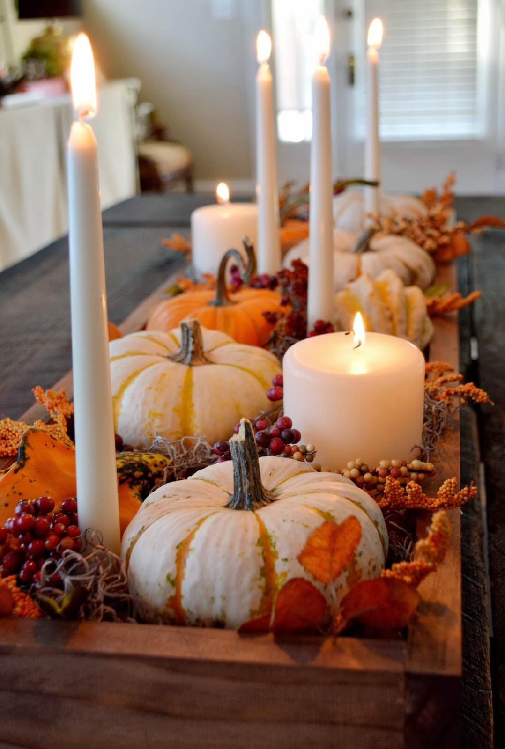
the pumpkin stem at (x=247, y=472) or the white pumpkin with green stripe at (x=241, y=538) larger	The white pumpkin with green stripe
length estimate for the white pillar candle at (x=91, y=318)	22.6 centimeters
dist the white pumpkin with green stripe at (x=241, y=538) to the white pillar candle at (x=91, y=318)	11.7 centimeters
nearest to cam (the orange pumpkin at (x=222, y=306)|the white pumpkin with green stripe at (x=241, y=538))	The white pumpkin with green stripe
